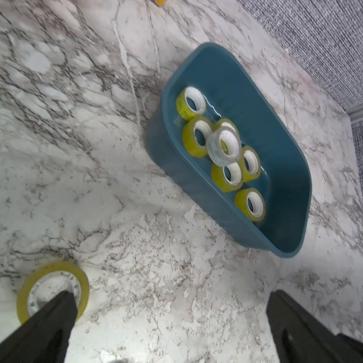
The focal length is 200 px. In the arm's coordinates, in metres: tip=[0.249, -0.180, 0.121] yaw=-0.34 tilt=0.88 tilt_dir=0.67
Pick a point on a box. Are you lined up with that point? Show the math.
Box: pixel (280, 126)
Spot straight below the gripper: (102, 270)
Offset right in the picture ≈ 0.214 m
Offset up in the picture ≈ 0.167 m
Picture right, in the arm's axes = (cos(yaw), sin(yaw)) = (cos(-0.34), sin(-0.34)) = (0.943, -0.333)
Picture up, in the arm's axes = (-sin(yaw), cos(yaw)) = (0.333, 0.943)
Move = offset right * picture right + offset up * picture up = 0.214 * (0.943, -0.333) + 0.167 * (0.333, 0.943) = (0.257, 0.086) m
New position = tip + move = (0.249, -0.180) + (0.257, 0.086) = (0.506, -0.094) m
Distance to move = sqrt(0.257^2 + 0.086^2) = 0.271 m
Lined up (within 0.02 m)? 0.271 >= 0.02, so no
